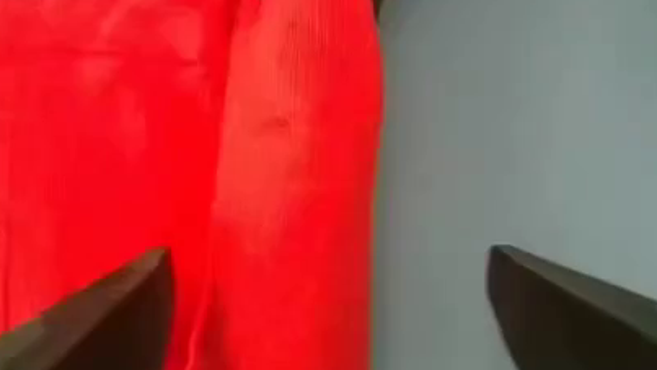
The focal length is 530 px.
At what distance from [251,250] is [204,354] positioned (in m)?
0.025

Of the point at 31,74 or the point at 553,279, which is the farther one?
the point at 31,74

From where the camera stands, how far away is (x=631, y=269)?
14.0 cm

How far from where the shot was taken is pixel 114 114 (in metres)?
0.130

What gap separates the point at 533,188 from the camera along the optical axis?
0.471 feet

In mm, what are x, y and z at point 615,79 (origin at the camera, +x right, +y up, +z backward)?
(79, 29, -153)

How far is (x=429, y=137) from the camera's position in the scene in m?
0.146

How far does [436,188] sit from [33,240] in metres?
0.103

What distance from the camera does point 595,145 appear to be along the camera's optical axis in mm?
148

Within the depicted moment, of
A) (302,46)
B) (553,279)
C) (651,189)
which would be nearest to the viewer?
(553,279)

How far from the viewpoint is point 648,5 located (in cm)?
15.9

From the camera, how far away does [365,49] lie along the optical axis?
0.120 metres

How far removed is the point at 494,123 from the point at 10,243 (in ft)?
0.422

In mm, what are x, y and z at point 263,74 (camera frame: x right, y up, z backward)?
(-15, 25, -117)

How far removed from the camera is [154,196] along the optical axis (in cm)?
12.7

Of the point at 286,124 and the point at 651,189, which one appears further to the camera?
the point at 651,189

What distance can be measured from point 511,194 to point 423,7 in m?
0.059

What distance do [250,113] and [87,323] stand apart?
6.2 centimetres

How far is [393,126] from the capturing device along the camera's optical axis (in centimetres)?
14.6

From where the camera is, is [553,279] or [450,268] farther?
[450,268]

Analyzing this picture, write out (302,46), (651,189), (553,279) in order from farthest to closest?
(651,189) > (302,46) > (553,279)

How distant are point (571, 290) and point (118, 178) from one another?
0.101 meters

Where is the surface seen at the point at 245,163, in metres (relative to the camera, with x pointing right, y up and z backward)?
(-0.018, 0.005, -0.115)
